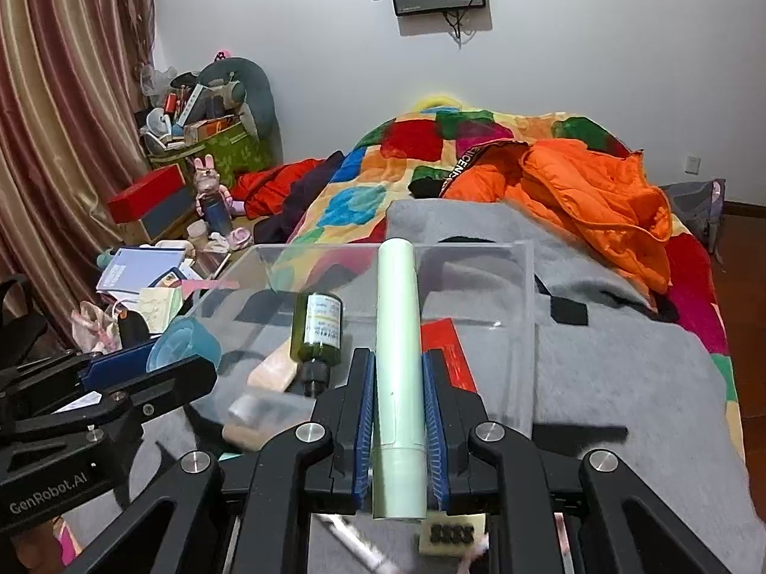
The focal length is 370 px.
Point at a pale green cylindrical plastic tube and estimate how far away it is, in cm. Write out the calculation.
Location: (399, 370)
Opposite edges: (376, 380), (422, 380)
Size in pixels = 422 - 376 = 46 px
Actual size ≈ 1.4 cm
Depth = focal length · actual size / size in pixels = 370 · 1.4 / 46 = 11.3 cm
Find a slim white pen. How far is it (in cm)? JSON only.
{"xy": [383, 571], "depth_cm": 14.5}
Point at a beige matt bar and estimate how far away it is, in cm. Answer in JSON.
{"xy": [274, 373], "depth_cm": 28.0}
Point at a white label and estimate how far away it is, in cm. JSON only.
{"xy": [316, 334], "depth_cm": 26.7}
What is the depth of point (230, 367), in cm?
31.1
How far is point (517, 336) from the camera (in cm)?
28.2
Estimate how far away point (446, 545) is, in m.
0.152
